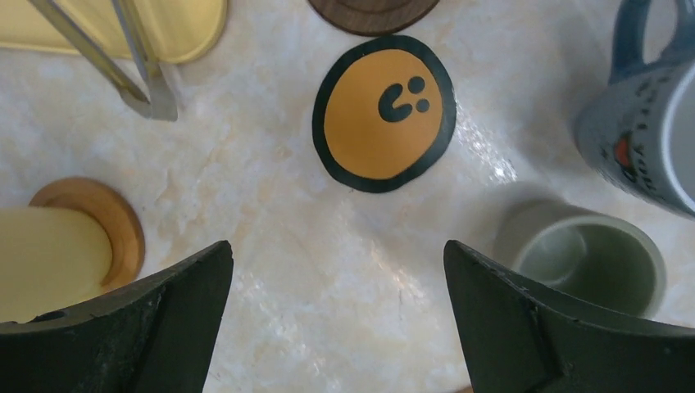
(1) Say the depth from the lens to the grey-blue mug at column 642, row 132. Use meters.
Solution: The grey-blue mug at column 642, row 132 lies at roughly 0.121 m from the camera.
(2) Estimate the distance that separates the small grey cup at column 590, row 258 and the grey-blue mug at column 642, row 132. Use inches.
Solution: As the crow flies, the small grey cup at column 590, row 258 to the grey-blue mug at column 642, row 132 is 3.8 in.
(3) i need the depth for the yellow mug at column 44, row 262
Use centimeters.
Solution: The yellow mug at column 44, row 262 sits 18.9 cm from the camera.
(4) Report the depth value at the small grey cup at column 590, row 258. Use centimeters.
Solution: Seen from the camera, the small grey cup at column 590, row 258 lies at a depth of 19.3 cm.
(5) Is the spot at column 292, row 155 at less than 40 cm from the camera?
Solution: Yes.
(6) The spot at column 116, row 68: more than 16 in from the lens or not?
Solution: No.
